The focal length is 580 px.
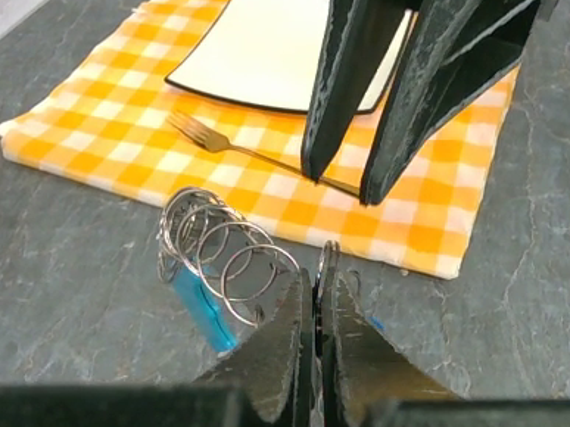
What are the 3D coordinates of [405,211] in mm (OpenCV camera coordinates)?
(98, -2, 462)

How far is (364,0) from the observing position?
0.142 meters

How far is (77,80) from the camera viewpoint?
62.9 cm

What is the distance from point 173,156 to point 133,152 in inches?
1.53

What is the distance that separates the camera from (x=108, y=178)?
0.520 m

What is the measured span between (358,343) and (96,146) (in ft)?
1.639

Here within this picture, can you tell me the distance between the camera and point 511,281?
0.417m

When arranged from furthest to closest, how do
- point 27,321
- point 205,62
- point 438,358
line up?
point 205,62, point 27,321, point 438,358

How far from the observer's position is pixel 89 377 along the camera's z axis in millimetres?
413

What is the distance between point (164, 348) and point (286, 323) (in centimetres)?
33.1

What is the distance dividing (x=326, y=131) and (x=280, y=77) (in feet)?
1.445

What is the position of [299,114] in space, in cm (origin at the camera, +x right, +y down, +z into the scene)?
(1.4, -9.3, 54.3)

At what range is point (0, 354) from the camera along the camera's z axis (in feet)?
1.423

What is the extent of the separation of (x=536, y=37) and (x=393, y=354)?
600 mm

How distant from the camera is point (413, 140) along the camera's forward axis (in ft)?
0.500

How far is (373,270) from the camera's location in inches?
17.26

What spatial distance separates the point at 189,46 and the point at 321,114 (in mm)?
533

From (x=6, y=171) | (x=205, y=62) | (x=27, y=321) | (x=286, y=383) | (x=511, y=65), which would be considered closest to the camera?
(x=286, y=383)

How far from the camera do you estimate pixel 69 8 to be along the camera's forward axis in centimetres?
73.6

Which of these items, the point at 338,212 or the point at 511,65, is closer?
the point at 511,65

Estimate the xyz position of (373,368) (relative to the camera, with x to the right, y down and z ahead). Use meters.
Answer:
(0.013, 0.023, 0.086)

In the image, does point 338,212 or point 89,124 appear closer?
point 338,212

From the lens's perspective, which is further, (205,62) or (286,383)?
(205,62)
